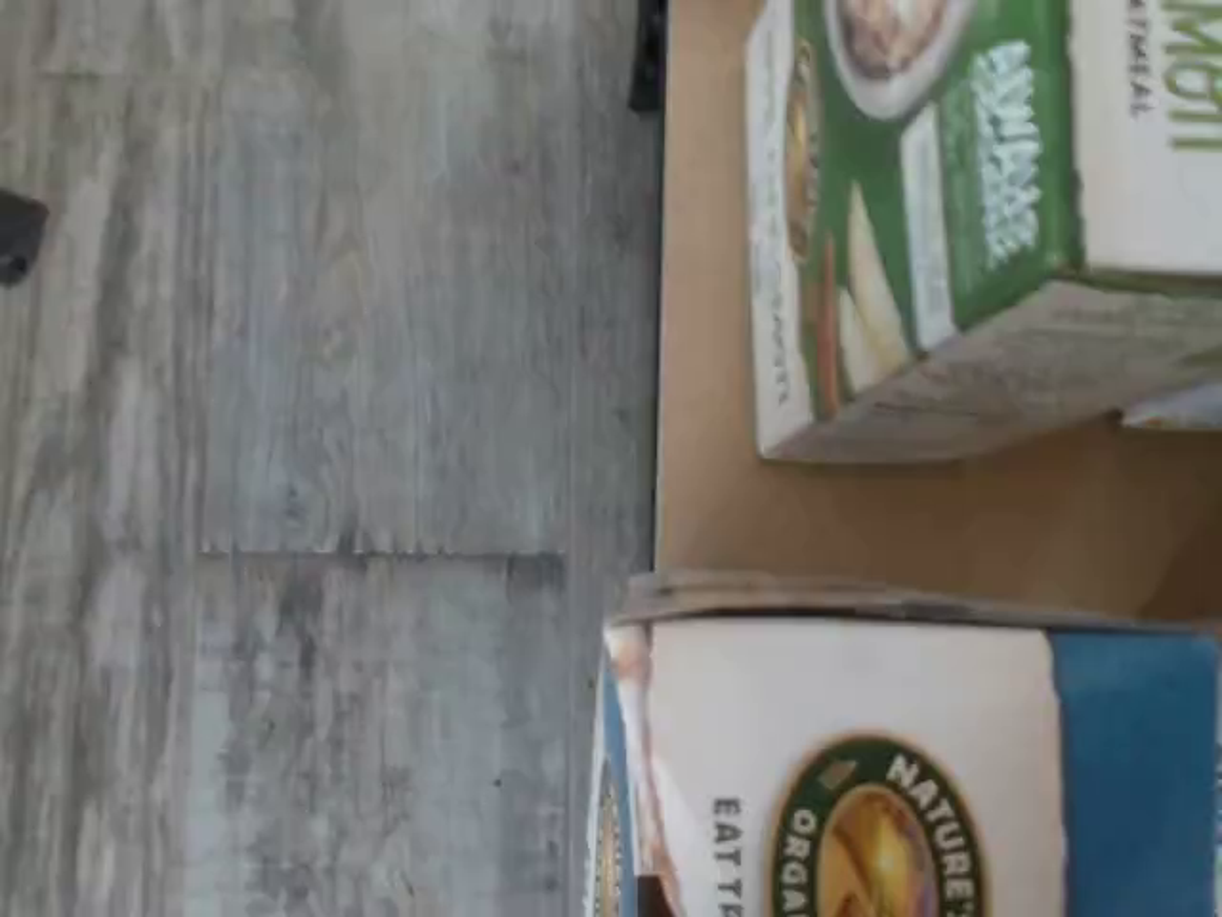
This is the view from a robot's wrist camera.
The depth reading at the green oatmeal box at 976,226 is 6.6 inches.
